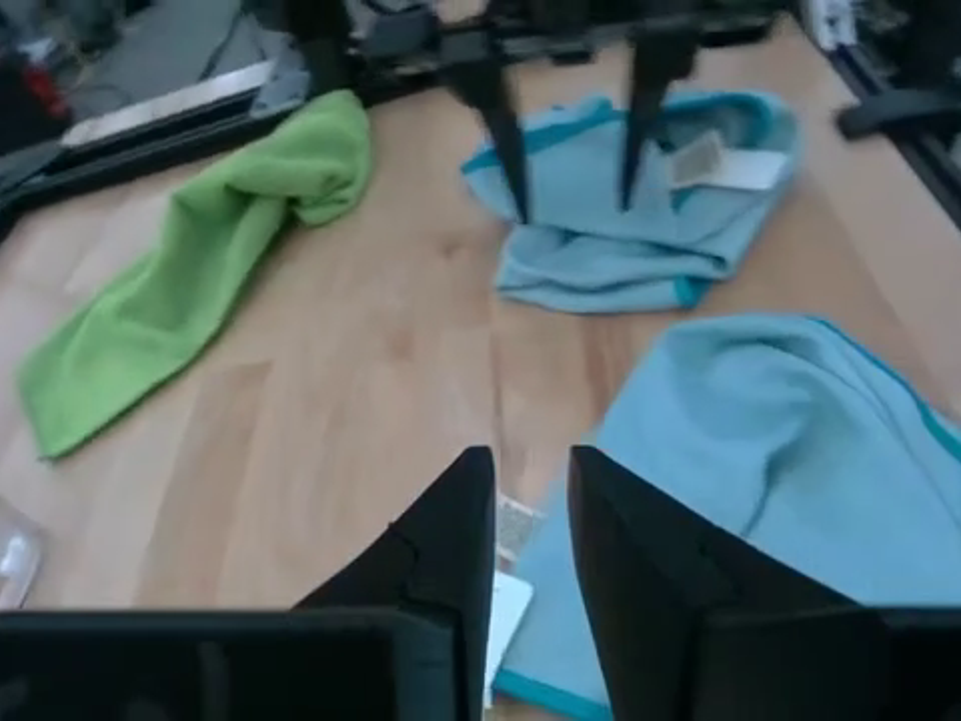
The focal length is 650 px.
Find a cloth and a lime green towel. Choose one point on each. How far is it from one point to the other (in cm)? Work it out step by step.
Cloth: at (763, 421), depth ≈ 25.6 cm
Lime green towel: at (133, 339), depth ≈ 43.0 cm
Gap across the image ≈ 34.5 cm
Depth gap = 43.0 - 25.6 = 17.4 cm
Distance = √(gap across the image² + depth gap²) = √(34.5² + 17.4²) = 38.6 cm
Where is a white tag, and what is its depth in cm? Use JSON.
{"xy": [511, 591], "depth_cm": 24.7}
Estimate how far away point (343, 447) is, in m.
0.337
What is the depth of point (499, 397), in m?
0.328
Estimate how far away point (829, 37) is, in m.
0.427
